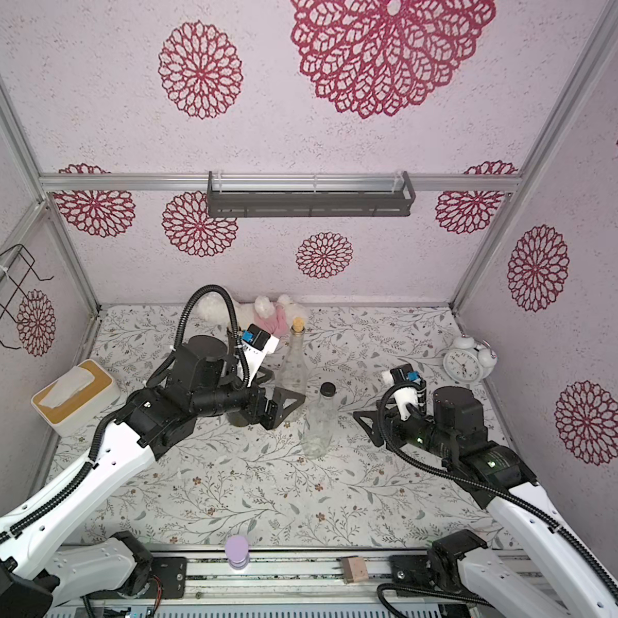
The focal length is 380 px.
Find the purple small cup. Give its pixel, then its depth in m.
(237, 547), 0.706 m
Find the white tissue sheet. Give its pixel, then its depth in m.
(72, 380), 0.989 m
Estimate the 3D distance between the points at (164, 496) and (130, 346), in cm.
46.4
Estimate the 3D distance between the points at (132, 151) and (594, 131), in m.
0.979
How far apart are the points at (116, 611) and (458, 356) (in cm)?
97.9
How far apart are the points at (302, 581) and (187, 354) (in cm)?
55.5
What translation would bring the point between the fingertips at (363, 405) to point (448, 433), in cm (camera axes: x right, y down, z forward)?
7.8, 1.2, -18.3
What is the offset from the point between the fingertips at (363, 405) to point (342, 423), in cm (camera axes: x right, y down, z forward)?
0.4, 7.9, 20.9
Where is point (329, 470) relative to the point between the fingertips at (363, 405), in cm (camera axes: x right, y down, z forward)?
-4.3, 17.5, 13.7
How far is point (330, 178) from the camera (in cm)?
94.4
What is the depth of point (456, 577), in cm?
65.5
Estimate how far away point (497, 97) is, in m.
0.820
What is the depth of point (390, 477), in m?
0.888
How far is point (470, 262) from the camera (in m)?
1.152
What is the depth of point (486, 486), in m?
0.505
